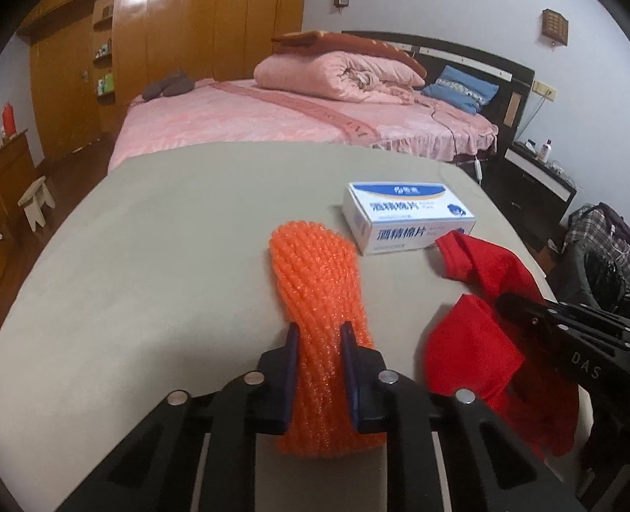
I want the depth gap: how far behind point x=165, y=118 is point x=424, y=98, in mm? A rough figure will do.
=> about 611mm
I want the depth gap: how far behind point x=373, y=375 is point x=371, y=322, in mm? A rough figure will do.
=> about 66mm
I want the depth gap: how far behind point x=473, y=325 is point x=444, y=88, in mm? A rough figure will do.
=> about 1125mm
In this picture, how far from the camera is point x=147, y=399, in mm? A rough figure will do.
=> about 97mm
